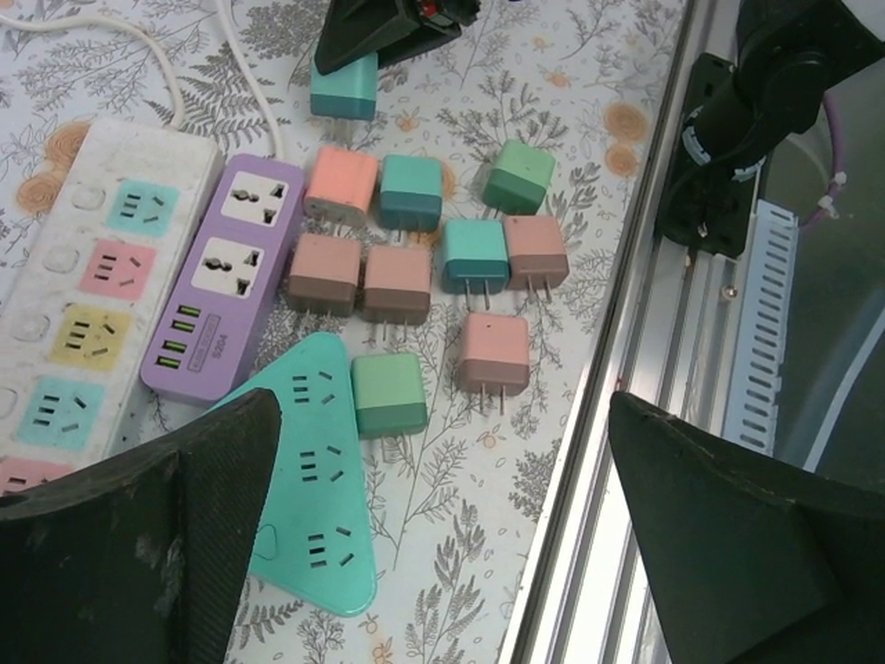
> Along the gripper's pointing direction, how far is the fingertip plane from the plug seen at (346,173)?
Approx. 22.7 centimetres
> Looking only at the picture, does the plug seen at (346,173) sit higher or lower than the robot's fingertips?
Higher
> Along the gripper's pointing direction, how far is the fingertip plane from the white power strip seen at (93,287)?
Approx. 12.9 centimetres
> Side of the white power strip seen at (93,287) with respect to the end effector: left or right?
Left
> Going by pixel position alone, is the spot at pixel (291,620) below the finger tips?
Yes
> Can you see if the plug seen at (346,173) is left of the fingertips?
Yes
